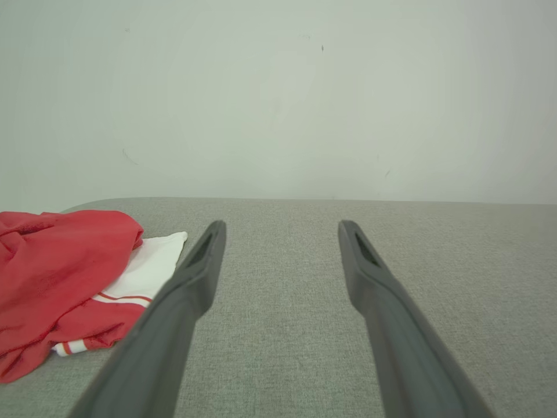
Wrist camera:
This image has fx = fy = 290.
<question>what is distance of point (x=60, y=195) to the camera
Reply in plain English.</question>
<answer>The photo places point (x=60, y=195) at a depth of 603 millimetres.</answer>
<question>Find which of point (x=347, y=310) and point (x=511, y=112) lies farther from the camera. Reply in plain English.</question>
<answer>Of point (x=347, y=310) and point (x=511, y=112), the camera is farther from point (x=511, y=112).</answer>
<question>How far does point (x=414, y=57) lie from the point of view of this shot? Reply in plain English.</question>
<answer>Point (x=414, y=57) has a depth from the camera of 524 millimetres.</answer>
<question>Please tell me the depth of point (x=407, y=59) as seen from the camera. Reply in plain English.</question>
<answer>The distance from the camera to point (x=407, y=59) is 525 millimetres.</answer>
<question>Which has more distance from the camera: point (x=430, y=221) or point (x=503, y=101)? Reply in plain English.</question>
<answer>Comparing point (x=430, y=221) and point (x=503, y=101), the more distant object is point (x=503, y=101).</answer>
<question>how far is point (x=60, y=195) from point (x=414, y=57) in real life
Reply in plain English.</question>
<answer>The vector from point (x=414, y=57) to point (x=60, y=195) has a length of 787 millimetres.</answer>
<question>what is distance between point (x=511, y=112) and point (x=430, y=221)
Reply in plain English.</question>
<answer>The 3D distance between point (x=511, y=112) and point (x=430, y=221) comes to 391 millimetres.</answer>
